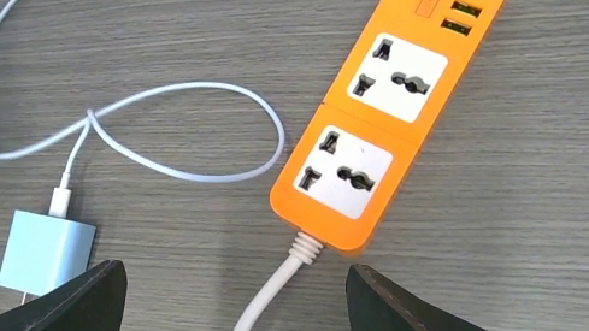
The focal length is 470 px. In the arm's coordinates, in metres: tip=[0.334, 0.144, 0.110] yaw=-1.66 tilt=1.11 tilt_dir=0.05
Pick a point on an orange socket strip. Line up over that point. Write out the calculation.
Orange socket strip: pixel (339, 182)
Spot straight below the gripper: (281, 293)
Offset right in the picture ≈ 0.031 m
Offset up in the picture ≈ 0.048 m
Picture right, in the arm's axes = (cos(yaw), sin(yaw)) = (cos(-1.66), sin(-1.66)) = (-0.089, -0.996)
Picture up, in the arm's axes = (-sin(yaw), cos(yaw)) = (0.996, -0.089)
Move = offset right * picture right + offset up * picture up = 0.031 * (-0.089, -0.996) + 0.048 * (0.996, -0.089) = (0.045, -0.035) m
Target = tip + move = (0.334, 0.144) + (0.045, -0.035) = (0.379, 0.109) m
Distance to move = sqrt(0.045^2 + (-0.035)^2) = 0.057 m
Lined up already (within 0.02 m)? 0.057 >= 0.02, so no
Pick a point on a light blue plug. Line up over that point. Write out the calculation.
Light blue plug: pixel (49, 248)
Spot straight below the gripper: (281, 293)
Offset right in the picture ≈ -0.120 m
Offset up in the picture ≈ 0.024 m
Picture right, in the arm's axes = (cos(yaw), sin(yaw)) = (cos(-1.66), sin(-1.66)) = (-0.089, -0.996)
Picture up, in the arm's axes = (-sin(yaw), cos(yaw)) = (0.996, -0.089)
Move = offset right * picture right + offset up * picture up = -0.120 * (-0.089, -0.996) + 0.024 * (0.996, -0.089) = (0.035, 0.117) m
Target = tip + move = (0.334, 0.144) + (0.035, 0.117) = (0.369, 0.261) m
Distance to move = sqrt(0.035^2 + 0.117^2) = 0.122 m
Lined up already (within 0.02 m)? 0.122 >= 0.02, so no
